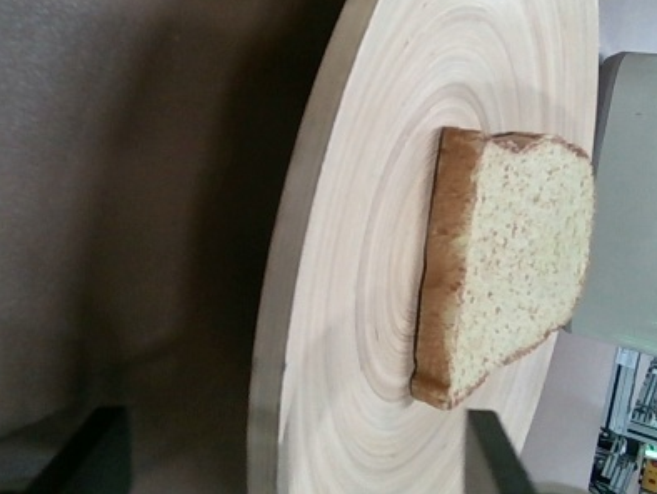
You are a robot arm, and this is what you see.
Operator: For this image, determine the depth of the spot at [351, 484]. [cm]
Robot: approx. 22.1 cm
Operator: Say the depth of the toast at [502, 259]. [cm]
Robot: approx. 27.5 cm
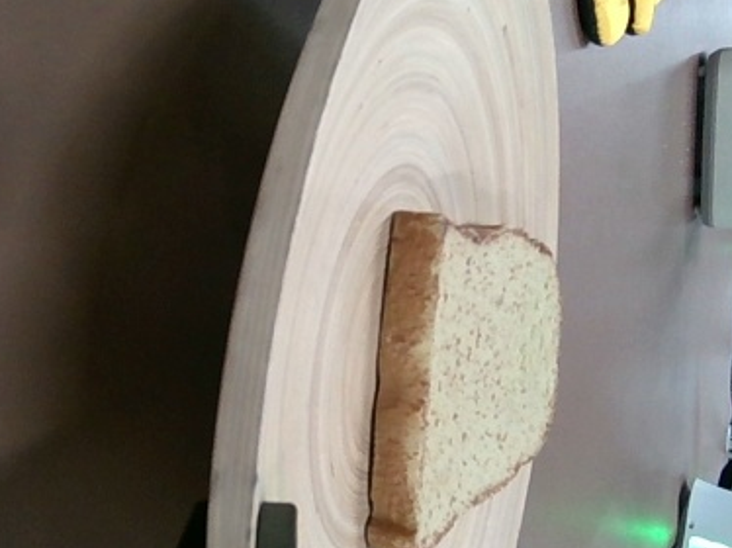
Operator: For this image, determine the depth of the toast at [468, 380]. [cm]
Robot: approx. 26.9 cm
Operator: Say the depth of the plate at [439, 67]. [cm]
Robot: approx. 24.2 cm
